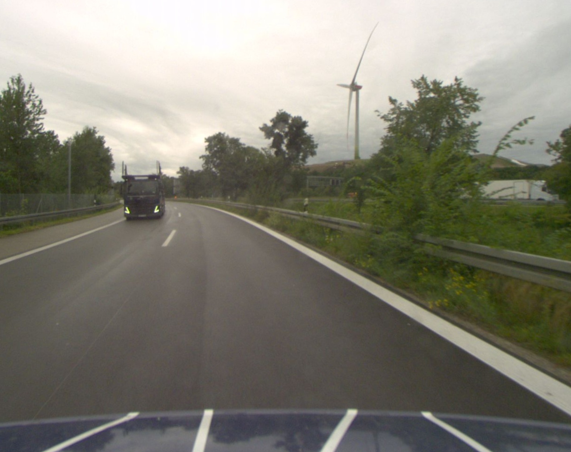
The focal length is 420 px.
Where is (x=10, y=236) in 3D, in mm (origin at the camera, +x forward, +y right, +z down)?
(17272, -12386, 531)

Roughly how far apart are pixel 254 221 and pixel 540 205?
45.6 metres

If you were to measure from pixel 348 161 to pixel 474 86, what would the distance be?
36674 mm

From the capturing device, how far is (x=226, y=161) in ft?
207

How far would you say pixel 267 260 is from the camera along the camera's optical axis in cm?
1018

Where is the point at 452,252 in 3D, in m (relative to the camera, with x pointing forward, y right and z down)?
(6.60, 2.27, 0.36)

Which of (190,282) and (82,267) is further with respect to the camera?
(82,267)

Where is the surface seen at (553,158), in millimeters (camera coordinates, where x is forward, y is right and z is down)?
(51668, 28120, -7513)

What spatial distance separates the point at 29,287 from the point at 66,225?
18528 mm

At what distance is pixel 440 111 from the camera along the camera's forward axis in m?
27.7

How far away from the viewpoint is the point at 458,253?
6.49m

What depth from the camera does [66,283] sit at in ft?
25.6

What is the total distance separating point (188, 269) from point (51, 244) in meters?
8.24

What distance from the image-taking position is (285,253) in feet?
37.4

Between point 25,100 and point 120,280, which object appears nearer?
point 120,280

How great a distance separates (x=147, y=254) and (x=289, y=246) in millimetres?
4094

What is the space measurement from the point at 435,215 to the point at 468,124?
26.7 meters

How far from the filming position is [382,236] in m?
8.52

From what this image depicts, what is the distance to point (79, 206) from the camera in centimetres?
3391

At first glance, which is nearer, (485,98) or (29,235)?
(29,235)

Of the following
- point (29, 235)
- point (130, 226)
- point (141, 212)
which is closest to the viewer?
point (29, 235)

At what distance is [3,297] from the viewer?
6691 mm

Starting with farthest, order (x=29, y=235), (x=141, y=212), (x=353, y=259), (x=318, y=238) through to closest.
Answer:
(x=141, y=212) > (x=29, y=235) > (x=318, y=238) > (x=353, y=259)
